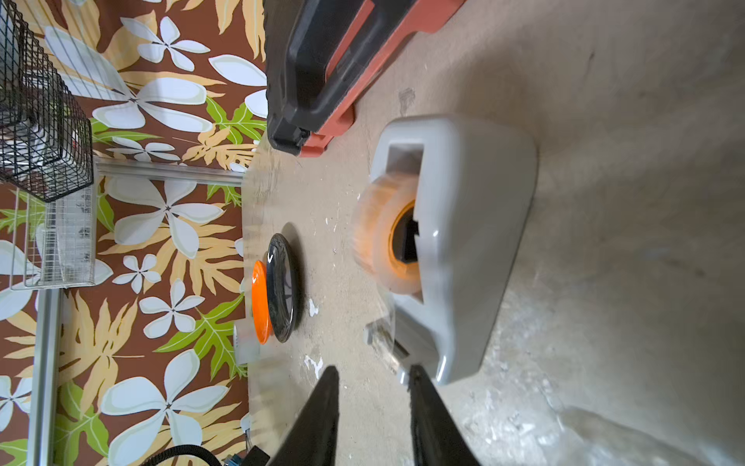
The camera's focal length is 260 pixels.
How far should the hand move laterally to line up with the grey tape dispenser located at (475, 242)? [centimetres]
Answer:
4.1 cm right.
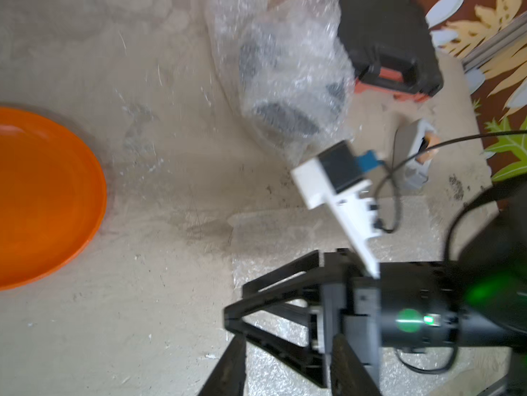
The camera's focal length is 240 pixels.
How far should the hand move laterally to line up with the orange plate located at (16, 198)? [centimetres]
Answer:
24.5 cm left.
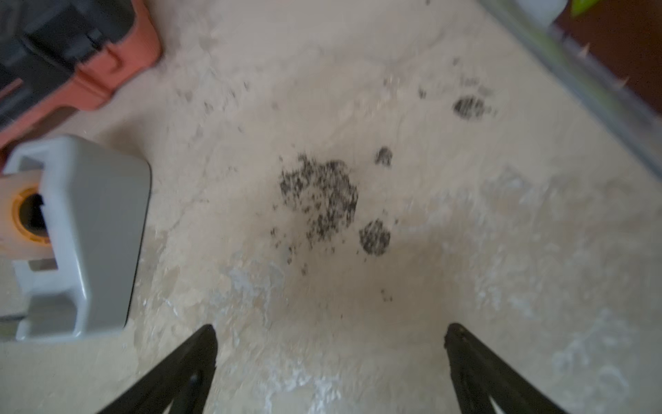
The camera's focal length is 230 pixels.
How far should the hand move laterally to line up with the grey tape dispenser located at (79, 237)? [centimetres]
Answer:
14.6 cm left.
